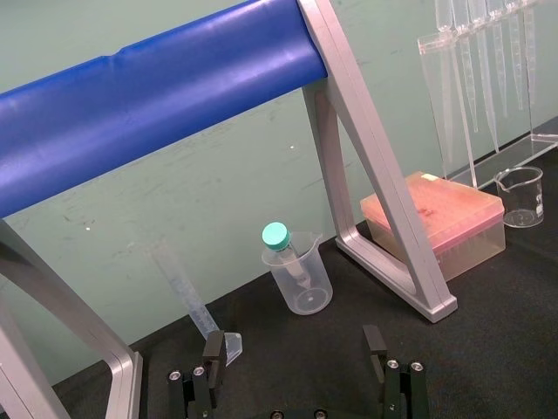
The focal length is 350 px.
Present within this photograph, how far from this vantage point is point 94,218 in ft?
2.063

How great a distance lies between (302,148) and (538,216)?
0.433 m

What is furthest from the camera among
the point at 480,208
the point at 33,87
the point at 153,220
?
the point at 153,220

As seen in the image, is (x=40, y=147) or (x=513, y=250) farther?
(x=513, y=250)

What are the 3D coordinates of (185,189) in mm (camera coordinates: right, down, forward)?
(-180, -37, 645)

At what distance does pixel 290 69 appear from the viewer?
245 millimetres

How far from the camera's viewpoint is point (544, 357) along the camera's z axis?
0.701 ft

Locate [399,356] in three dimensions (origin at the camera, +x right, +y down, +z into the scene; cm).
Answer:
(8.7, 10.9, 25.5)

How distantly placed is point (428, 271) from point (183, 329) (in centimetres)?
29.4

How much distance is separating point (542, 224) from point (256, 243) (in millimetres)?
509

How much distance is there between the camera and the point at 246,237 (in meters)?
0.710

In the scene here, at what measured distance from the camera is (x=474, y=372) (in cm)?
22.5

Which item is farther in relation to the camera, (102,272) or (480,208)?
(102,272)

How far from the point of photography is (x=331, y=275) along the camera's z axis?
0.375m

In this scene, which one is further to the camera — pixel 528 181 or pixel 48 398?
pixel 528 181

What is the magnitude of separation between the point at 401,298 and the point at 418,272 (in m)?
0.061

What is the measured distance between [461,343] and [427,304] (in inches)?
1.36

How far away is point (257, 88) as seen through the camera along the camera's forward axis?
246 millimetres

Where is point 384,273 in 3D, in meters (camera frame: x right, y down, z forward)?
(0.096, 0.060, 0.326)

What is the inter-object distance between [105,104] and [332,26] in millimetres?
165

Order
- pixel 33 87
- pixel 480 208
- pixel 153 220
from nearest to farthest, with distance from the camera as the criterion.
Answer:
pixel 33 87 < pixel 480 208 < pixel 153 220

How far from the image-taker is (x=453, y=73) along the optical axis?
27.7 centimetres

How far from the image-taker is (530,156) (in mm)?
337
